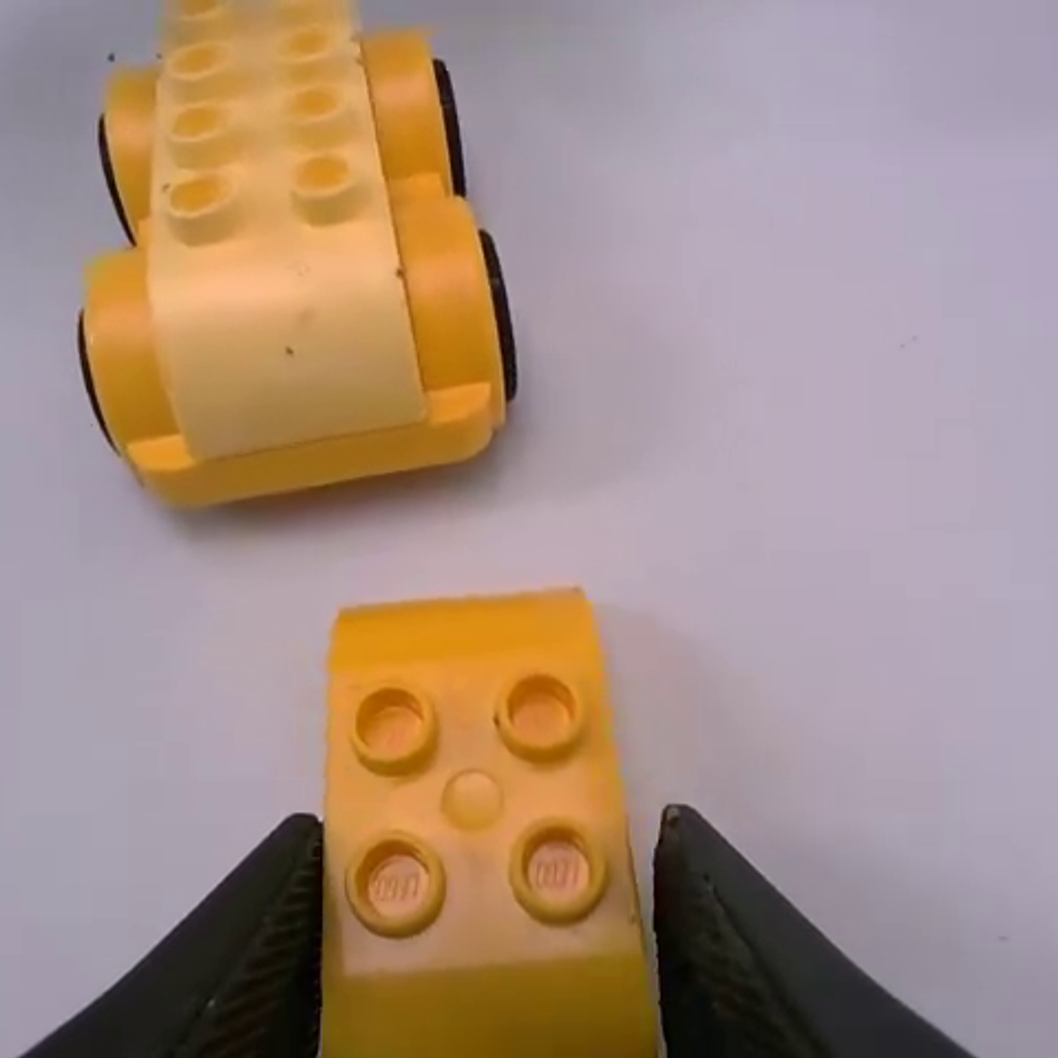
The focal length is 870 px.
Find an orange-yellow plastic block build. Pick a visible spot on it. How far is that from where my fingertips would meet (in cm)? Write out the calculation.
Where the fingertips would meet: at (490, 858), depth ≈ 9.5 cm
Orange-yellow plastic block build: at (484, 937), depth ≈ 8.2 cm
Ahead = object depth − fingertip depth = 8.2 − 9.5 = -1.3 cm
Right of the fingertips ≈ -0.1 cm
Down from the fingertips ≈ 0.3 cm
Total distance = √(ahead² + right² + down²) = √((-1.3)² + (-0.1)² + 0.3²) = 1.3 cm
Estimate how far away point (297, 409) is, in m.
0.113
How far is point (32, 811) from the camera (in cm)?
11.3
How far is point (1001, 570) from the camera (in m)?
0.124
